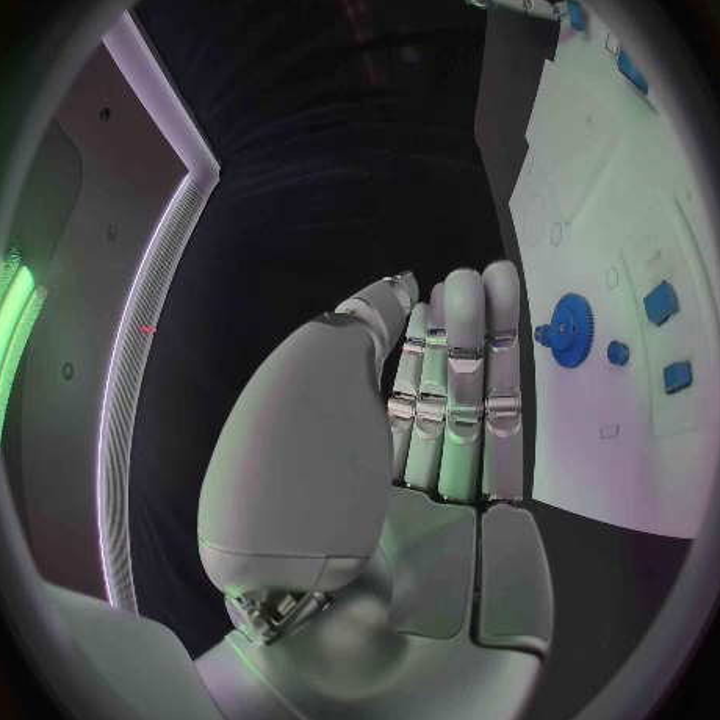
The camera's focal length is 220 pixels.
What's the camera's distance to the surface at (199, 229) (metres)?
1.177 m
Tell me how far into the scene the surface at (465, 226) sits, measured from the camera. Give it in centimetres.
75.3 cm
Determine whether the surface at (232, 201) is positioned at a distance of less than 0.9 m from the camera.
no
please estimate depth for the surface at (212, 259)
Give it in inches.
41.2 in
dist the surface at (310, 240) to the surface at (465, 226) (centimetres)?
67.7 cm
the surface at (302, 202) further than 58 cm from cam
yes
